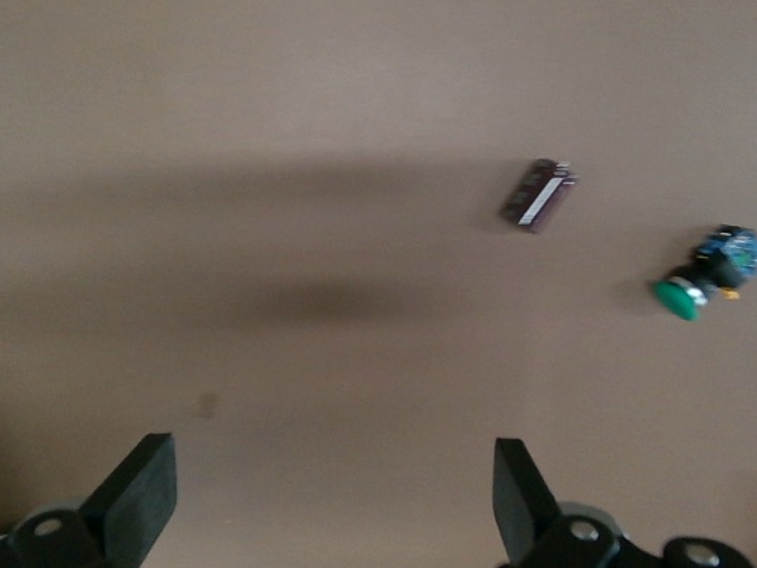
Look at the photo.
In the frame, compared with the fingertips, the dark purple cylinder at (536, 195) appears higher.
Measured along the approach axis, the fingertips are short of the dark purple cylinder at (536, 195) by 24.4 centimetres.
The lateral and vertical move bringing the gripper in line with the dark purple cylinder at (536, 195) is 13.2 centimetres to the right and 7.2 centimetres up.
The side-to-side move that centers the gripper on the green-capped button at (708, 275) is 27.2 centimetres to the right.
